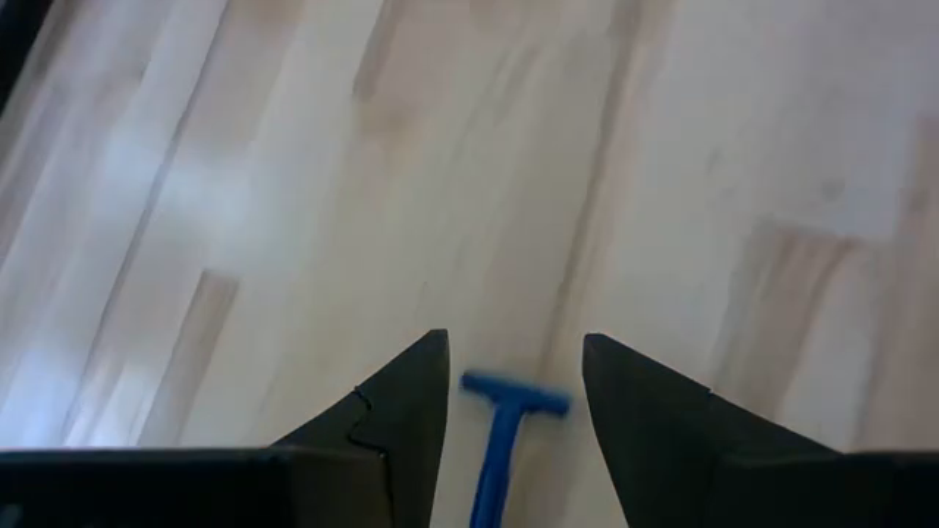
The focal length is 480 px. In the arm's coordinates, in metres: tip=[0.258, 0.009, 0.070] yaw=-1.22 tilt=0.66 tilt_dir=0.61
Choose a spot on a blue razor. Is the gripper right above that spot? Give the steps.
Blue razor: at (502, 427)
Going straight down, the gripper lands at: (540, 372)
Gap right in the picture ~ -0.014 m
Gap up in the picture ~ -0.020 m
Picture right, in the arm's axes = (cos(yaw), sin(yaw)) = (cos(-1.22), sin(-1.22)) = (0.344, -0.939)
Picture up, in the arm's axes = (-sin(yaw), cos(yaw)) = (0.939, 0.344)
Move = gap right * picture right + gap up * picture up = -0.014 * (0.344, -0.939) + (-0.020) * (0.939, 0.344) = (-0.024, 0.006) m
Goal = tip + move = (0.258, 0.009) + (-0.024, 0.006) = (0.234, 0.015) m
Length of the move = sqrt((-0.024)**2 + 0.006**2) = 0.025 m
Lined up (within 0.02 m)? 0.025 >= 0.02, so no
